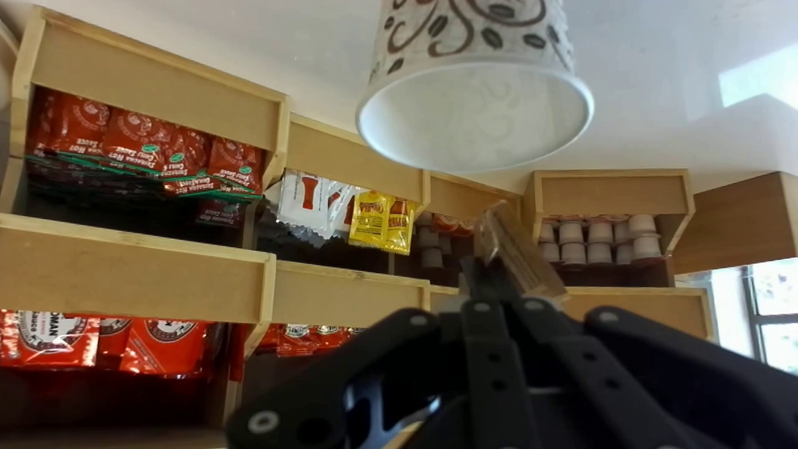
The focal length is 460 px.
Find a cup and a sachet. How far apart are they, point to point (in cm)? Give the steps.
Cup: pixel (468, 37), depth ≈ 14.4 cm
Sachet: pixel (527, 259), depth ≈ 15.8 cm
Gap across the image ≈ 7.5 cm
Depth gap = 15.8 - 14.4 = 1.4 cm
Straight-line distance = √(gap across the image² + depth gap²) = √(7.5² + 1.4²) = 7.6 cm
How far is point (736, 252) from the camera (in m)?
0.509
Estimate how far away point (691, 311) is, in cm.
46.1
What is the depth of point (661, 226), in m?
0.528
